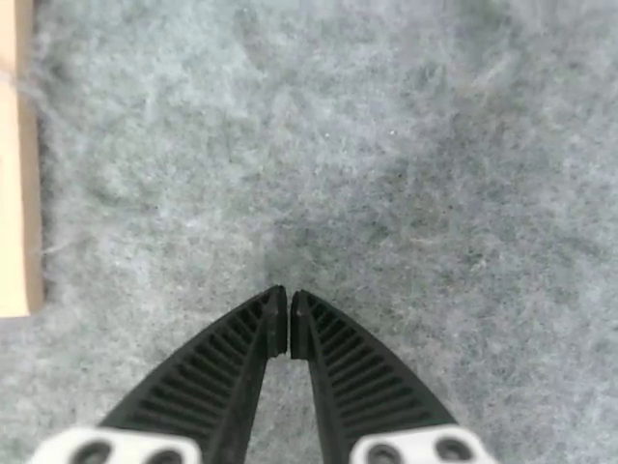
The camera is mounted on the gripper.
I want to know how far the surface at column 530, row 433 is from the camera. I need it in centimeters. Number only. 13.7
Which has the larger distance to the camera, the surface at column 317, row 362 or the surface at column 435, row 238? surface at column 435, row 238
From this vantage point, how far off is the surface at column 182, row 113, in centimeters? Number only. 12.0
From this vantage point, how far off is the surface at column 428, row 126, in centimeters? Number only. 12.5
